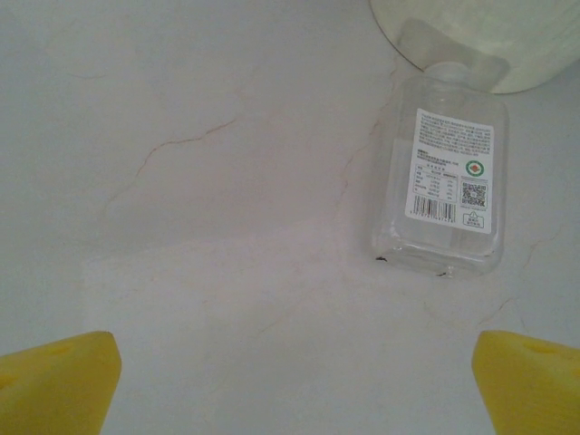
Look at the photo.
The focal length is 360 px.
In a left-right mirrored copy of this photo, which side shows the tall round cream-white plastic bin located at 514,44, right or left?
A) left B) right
A) left
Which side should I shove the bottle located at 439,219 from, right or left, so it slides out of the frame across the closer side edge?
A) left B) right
A) left
